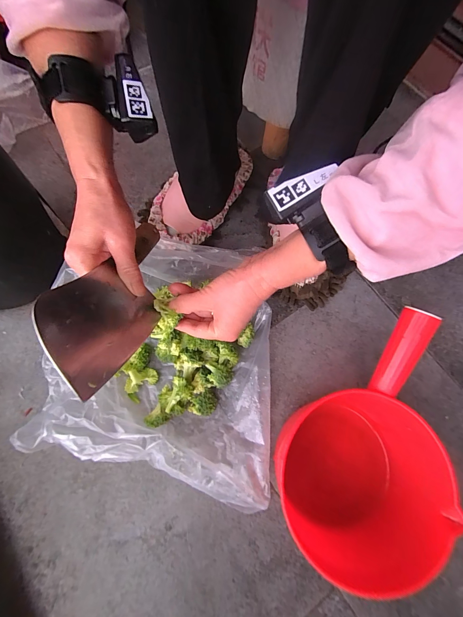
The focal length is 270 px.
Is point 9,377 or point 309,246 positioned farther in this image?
point 9,377

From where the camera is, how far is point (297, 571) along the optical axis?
327mm

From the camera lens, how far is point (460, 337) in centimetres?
42.9

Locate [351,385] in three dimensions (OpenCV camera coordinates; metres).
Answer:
(0.176, 0.113, 0.401)

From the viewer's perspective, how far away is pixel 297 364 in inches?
15.98

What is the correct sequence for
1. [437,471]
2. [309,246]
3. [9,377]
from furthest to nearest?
[9,377] → [437,471] → [309,246]

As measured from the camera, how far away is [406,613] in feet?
1.033

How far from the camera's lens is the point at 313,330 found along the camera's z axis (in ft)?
1.398

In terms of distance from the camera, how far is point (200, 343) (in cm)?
37.6

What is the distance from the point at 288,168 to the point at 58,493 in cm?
46.4

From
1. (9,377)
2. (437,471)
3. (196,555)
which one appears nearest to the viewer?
(437,471)

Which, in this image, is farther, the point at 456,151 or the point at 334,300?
the point at 334,300

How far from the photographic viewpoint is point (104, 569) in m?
0.320

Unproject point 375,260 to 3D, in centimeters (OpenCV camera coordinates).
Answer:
(11.5, -3.9, 21.8)

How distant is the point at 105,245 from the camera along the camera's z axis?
0.261 m

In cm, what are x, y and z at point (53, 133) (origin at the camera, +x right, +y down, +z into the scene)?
(-34.4, -33.8, 52.8)

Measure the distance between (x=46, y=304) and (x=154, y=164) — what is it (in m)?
0.411

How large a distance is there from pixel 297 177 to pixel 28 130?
1.829 feet

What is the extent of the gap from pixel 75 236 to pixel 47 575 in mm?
390

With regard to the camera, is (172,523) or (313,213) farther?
(172,523)

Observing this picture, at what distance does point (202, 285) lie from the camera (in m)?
0.396

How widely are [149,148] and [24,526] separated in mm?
603

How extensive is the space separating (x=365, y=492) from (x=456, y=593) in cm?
14.8
